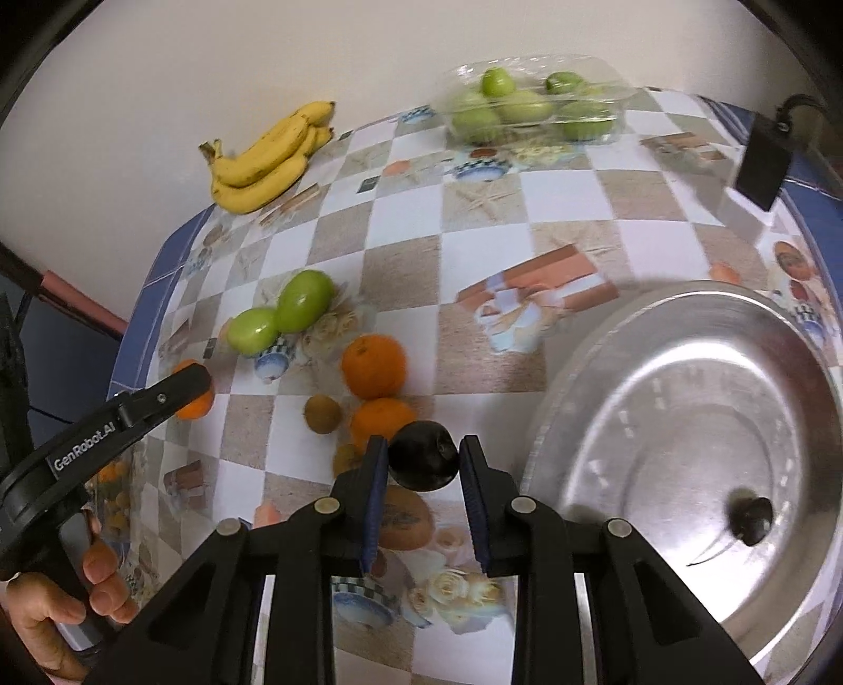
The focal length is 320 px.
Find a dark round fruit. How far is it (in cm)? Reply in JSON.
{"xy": [424, 464], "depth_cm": 11.2}
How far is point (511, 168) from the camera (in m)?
0.229
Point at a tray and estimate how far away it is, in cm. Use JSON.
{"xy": [685, 422], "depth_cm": 12.8}
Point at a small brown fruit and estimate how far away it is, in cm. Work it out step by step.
Location: (323, 414)
Edge pixels: (305, 403), (339, 427)
Size in pixels = √((339 − 305)² + (427 − 403)²) = 42 px
Real size ≈ 2.6 cm
Depth = focal length × real size / size in pixels = 320 × 2.6 / 42 = 19.8 cm
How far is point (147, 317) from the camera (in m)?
0.429
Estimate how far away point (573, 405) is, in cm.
13.7
